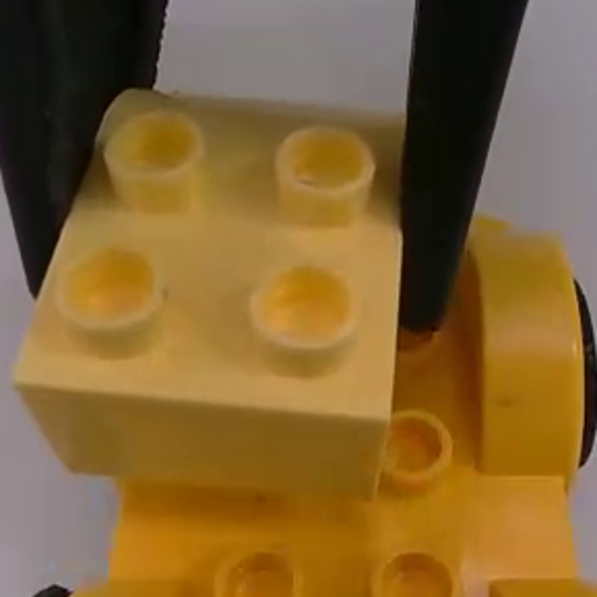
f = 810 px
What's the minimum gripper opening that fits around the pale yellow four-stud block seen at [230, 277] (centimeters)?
~3.2 cm
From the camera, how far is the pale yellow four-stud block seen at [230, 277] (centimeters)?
~7.5 cm
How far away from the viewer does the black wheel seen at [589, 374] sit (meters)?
~0.096 m
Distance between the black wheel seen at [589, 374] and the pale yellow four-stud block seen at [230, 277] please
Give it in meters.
~0.046 m
